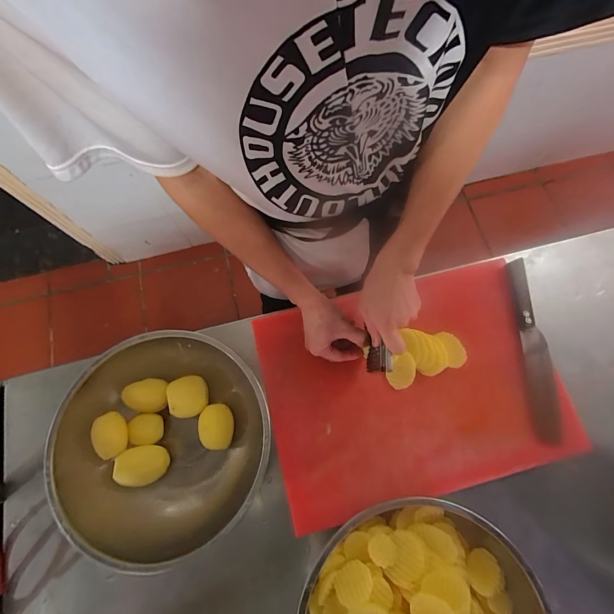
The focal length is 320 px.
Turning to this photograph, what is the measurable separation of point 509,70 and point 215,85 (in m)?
0.285

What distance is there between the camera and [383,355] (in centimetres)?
45.3

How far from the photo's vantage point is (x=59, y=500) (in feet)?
1.404

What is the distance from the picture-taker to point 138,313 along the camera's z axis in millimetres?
1775

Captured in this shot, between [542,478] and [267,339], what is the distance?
0.553m

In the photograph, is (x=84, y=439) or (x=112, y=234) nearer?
(x=84, y=439)

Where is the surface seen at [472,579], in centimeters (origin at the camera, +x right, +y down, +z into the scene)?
(22.3, 36.8, 42.6)

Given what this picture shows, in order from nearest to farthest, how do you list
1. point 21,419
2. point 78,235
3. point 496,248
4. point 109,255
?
point 21,419 < point 78,235 < point 109,255 < point 496,248

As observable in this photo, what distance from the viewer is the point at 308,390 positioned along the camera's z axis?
21.18 inches

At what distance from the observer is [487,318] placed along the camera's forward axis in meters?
0.579

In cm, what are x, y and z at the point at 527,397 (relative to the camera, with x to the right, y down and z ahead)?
(37.6, 15.5, 53.7)

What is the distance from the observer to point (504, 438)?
0.518m

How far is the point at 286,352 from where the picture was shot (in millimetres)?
550

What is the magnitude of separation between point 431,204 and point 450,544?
0.444 metres

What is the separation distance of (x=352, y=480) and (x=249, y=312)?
3.850 feet

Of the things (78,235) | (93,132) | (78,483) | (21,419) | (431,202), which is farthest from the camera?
(78,235)

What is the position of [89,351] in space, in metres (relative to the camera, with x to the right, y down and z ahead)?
(-1.091, 0.221, 1.580)

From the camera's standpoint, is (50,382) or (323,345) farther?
(50,382)

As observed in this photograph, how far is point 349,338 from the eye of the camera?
0.505 metres

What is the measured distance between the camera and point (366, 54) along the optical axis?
0.733 feet

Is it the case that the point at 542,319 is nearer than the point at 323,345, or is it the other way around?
the point at 323,345

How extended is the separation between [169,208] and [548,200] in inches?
76.28

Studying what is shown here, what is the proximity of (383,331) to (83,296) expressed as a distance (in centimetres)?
172.7
